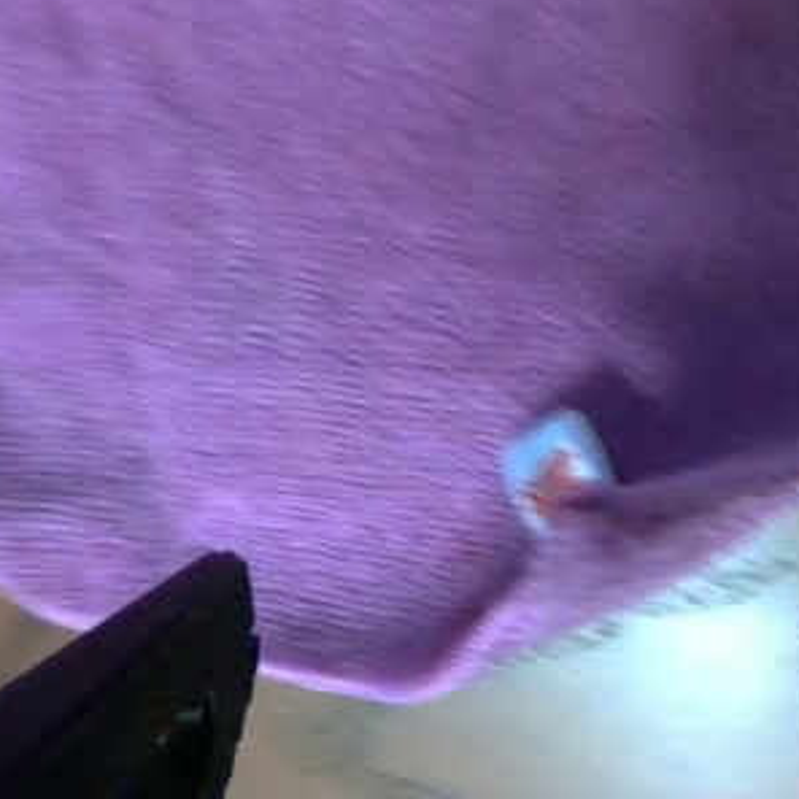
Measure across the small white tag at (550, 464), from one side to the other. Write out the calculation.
True span ≈ 1.3 cm
Opposite edges: (528, 432), (576, 501)
Apparent span = sqrt((576 - 528)^2 + (501 - 432)^2) = 84 px
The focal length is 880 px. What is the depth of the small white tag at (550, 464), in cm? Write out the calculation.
Depth = focal length * true span / apparent span = 880 * 1.3 / 84 = 13.6 cm
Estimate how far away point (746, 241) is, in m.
0.12
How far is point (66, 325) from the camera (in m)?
0.17
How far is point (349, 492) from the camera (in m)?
0.16
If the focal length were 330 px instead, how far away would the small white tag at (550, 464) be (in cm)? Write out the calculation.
Depth = focal length * true span / apparent span = 330 * 1.3 / 84 = 5.1 cm
